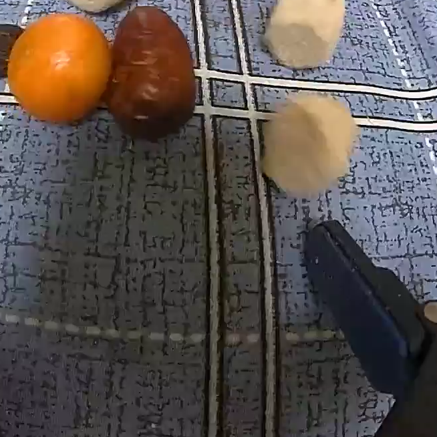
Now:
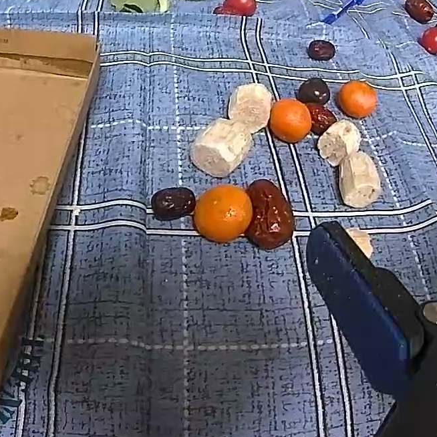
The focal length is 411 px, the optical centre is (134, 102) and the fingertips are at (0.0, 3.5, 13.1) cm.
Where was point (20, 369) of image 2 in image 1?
out of view
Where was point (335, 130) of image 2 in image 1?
out of view
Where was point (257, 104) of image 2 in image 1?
out of view
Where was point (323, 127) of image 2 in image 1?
out of view
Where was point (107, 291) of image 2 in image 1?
out of view
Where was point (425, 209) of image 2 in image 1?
out of view
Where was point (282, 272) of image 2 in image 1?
[175, 185]
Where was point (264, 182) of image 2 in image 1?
[145, 10]
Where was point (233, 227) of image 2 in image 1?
[64, 86]
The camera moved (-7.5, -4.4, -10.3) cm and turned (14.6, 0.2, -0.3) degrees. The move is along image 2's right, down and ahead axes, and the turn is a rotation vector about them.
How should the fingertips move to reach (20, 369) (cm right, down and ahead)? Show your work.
In image 1: out of view, so can't triangulate
Depth ≈ 17.0 cm
Right of the camera ≈ -5.8 cm
Down from the camera ≈ 13.5 cm
From the fingertips = (right, down, depth) − fingertips = (-5.8, 13.5, 17.0) − (0.0, 3.5, 13.1) = (-5.8, 10.0, 3.9) cm
Between the fingers? no
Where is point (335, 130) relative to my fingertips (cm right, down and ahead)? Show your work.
In image 1: out of view, so can't triangulate
Depth ≈ 26.4 cm
Right of the camera ≈ 14.1 cm
Down from the camera ≈ 1.9 cm
From the fingertips = (right, down, depth) − fingertips = (14.1, 1.9, 26.4) − (0.0, 3.5, 13.1) = (14.1, -1.6, 13.3) cm
Between the fingers? no
